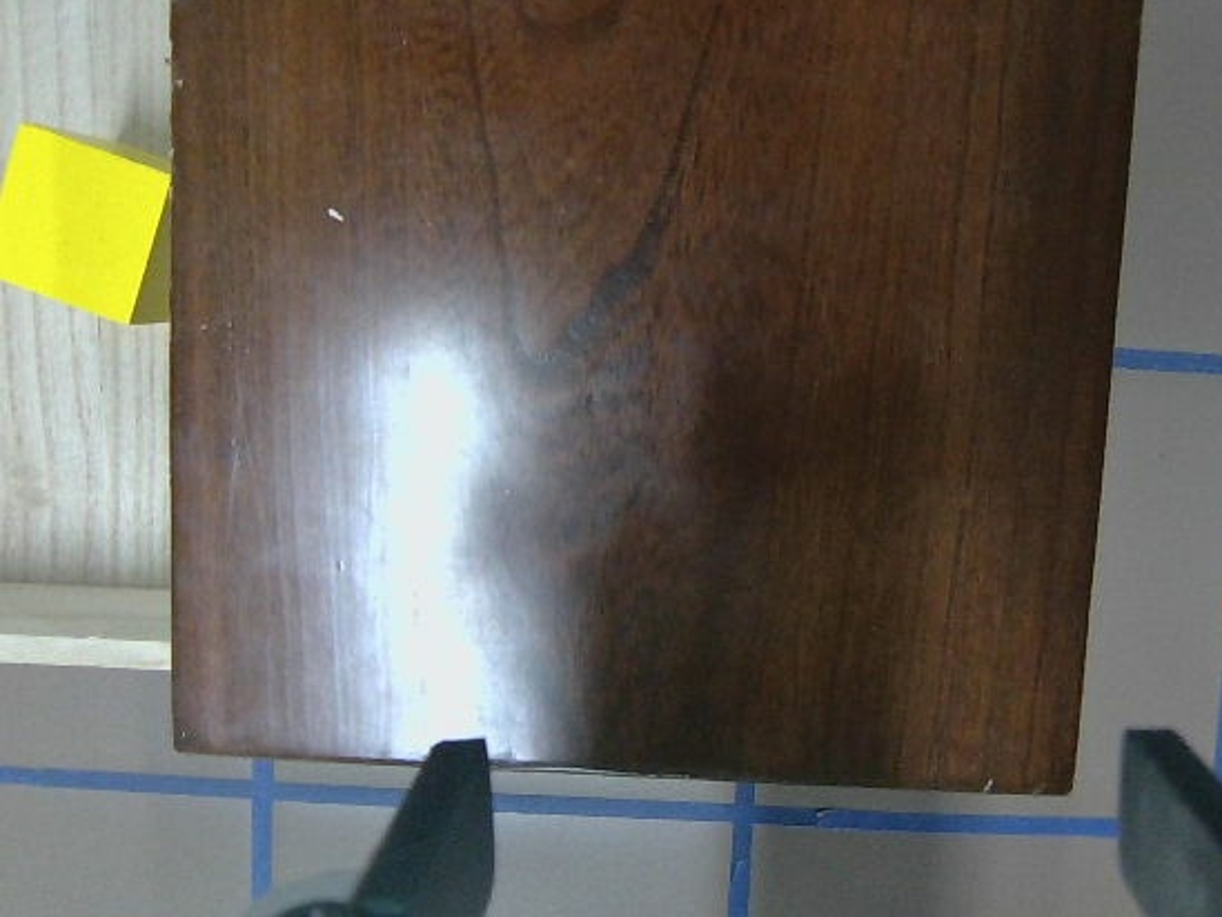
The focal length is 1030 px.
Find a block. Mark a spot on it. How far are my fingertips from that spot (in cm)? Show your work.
Where the fingertips would meet: at (798, 757), depth ≈ 16.0 cm
Block: at (87, 223), depth ≈ 32.0 cm
Forward = object depth − fingertip depth = 32.0 − 16.0 = 16.0 cm
Right of the fingertips ≈ -20.8 cm
Down from the fingertips ≈ -10.8 cm
Total distance = √(forward² + right² + down²) = √(16.0² + (-20.8)² + (-10.8)²) = 28.4 cm
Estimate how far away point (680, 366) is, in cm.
28.5
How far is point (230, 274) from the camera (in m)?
0.281
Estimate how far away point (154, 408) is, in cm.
37.6
